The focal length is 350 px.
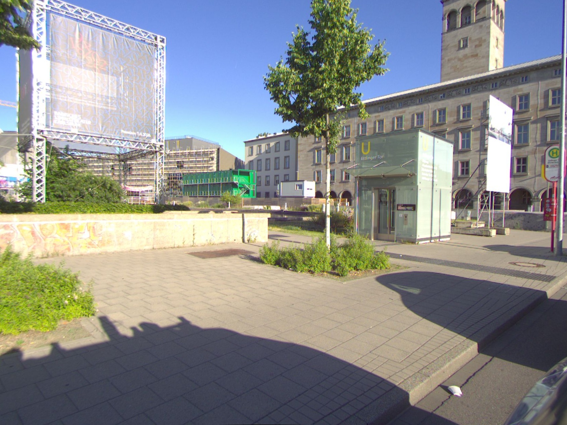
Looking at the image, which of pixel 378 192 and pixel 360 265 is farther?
pixel 378 192

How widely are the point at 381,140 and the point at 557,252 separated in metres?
6.82

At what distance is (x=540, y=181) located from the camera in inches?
1895

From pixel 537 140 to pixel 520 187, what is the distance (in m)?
7.32

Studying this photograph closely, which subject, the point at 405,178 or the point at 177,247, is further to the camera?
the point at 405,178

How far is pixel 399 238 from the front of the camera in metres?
14.1

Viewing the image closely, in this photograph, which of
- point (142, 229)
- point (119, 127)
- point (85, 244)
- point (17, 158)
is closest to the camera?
point (85, 244)

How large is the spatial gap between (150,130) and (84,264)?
1034 cm

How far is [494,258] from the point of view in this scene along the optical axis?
9931mm

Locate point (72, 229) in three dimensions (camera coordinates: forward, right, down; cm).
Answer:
(790, -489, 38)

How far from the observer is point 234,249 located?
9.53 m

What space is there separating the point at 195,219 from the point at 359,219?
308 inches

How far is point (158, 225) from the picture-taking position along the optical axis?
9377 mm

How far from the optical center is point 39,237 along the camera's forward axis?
7455mm

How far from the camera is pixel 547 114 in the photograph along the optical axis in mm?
47516

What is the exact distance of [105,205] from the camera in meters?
13.5

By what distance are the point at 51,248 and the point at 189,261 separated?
3156mm

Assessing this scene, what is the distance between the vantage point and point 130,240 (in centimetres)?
885

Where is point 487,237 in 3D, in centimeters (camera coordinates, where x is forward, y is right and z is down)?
(1695, 948, 109)

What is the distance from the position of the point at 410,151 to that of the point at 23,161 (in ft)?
58.2

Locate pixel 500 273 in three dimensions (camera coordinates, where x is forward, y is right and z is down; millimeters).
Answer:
(7706, 4564, 1250)

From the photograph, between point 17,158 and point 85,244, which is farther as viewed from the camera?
point 17,158

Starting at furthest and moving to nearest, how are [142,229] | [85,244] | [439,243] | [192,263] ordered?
[439,243]
[142,229]
[85,244]
[192,263]
